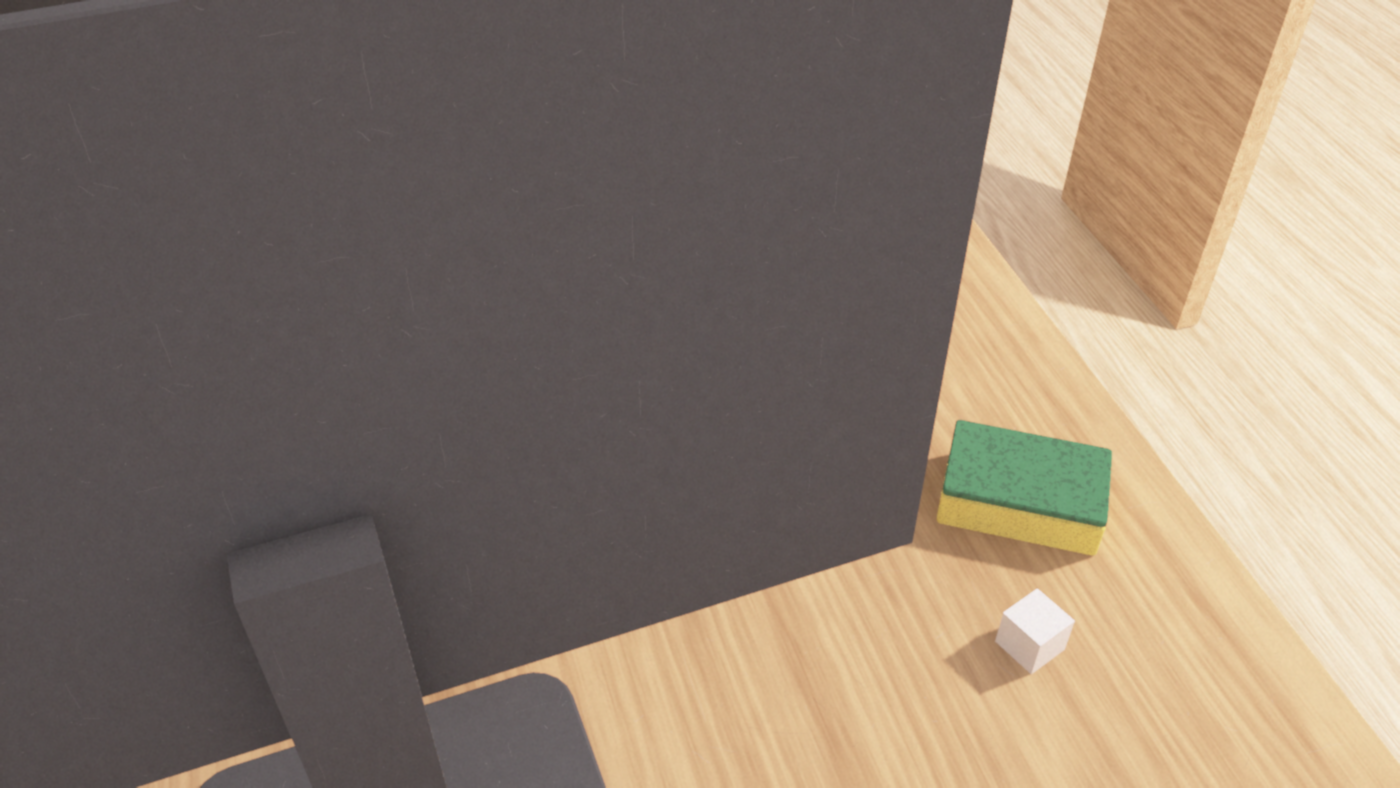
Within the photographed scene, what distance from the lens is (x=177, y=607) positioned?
0.49 meters

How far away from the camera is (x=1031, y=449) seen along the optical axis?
85.6 cm

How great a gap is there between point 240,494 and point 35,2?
79.0 cm

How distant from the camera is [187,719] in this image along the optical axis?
21.21 inches

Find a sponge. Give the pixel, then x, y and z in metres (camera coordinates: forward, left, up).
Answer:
(1027, 487), at (0.831, -0.215, -0.061)

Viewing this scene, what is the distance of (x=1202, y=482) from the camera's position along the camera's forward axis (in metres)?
1.85

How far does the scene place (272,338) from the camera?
42.5 centimetres

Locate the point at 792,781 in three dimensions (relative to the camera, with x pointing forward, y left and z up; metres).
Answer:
(0.719, -0.052, -0.220)

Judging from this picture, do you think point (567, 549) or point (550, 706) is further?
point (550, 706)

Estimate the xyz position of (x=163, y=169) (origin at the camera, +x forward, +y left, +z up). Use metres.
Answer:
(0.372, 0.157, 0.066)

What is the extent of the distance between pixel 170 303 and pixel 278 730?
24.4 centimetres

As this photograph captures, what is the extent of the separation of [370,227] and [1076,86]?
2.47m

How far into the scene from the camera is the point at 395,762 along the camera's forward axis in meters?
0.57

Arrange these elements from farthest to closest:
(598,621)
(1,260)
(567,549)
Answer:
(598,621)
(567,549)
(1,260)

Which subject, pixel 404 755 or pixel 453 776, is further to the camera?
pixel 453 776

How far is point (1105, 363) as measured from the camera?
6.664 ft

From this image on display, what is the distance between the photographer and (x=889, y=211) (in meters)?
0.49

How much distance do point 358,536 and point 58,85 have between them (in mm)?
203
